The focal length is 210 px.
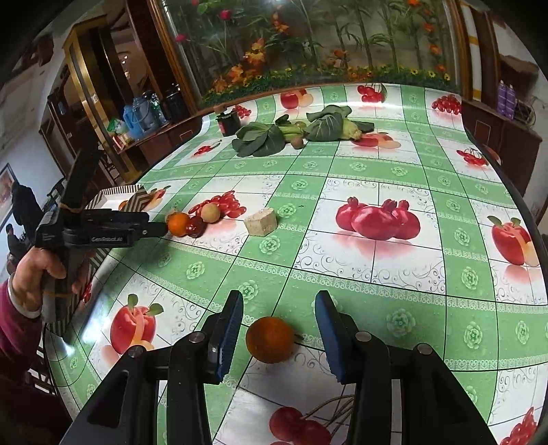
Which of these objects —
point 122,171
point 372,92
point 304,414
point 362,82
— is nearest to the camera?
point 304,414

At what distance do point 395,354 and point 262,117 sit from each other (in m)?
0.598

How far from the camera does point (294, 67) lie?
925 millimetres

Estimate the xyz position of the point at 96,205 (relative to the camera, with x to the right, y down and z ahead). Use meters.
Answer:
(-0.468, -0.100, 0.400)

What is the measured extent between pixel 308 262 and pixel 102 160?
480.9cm

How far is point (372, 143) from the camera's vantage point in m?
0.300

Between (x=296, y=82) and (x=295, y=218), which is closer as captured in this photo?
(x=295, y=218)

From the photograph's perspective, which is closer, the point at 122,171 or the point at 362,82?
the point at 362,82

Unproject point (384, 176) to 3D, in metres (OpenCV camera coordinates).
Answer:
(0.139, -0.086, 0.234)

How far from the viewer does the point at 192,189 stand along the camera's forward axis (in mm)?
331

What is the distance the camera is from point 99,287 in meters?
0.230

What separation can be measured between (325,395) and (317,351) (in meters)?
0.032

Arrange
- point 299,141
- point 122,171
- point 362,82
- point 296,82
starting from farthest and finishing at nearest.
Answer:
point 122,171 → point 296,82 → point 362,82 → point 299,141

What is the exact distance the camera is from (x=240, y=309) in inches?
4.26

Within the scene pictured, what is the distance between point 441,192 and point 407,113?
0.939 feet

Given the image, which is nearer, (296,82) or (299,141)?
(299,141)

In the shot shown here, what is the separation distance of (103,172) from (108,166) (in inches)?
21.88

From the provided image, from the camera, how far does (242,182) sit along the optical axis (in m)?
0.297

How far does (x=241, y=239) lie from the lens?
0.724 feet

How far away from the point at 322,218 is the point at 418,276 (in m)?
0.110

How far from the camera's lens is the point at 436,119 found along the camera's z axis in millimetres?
305

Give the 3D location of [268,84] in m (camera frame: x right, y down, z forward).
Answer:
(-0.041, -0.972, 1.018)

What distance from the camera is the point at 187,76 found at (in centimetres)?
104.8
